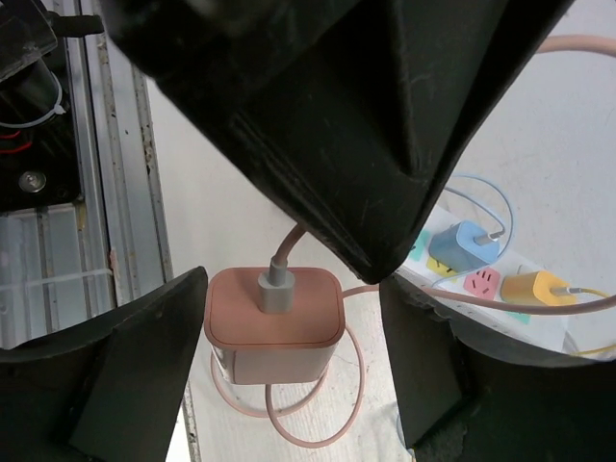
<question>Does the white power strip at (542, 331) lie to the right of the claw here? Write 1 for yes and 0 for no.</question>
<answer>1</answer>
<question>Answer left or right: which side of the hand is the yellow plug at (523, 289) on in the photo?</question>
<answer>right</answer>
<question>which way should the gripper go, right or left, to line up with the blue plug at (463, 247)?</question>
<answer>right</answer>
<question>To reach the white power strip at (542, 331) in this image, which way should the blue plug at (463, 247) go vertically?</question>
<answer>down</answer>
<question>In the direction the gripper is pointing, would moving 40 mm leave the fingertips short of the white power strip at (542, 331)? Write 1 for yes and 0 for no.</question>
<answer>1</answer>
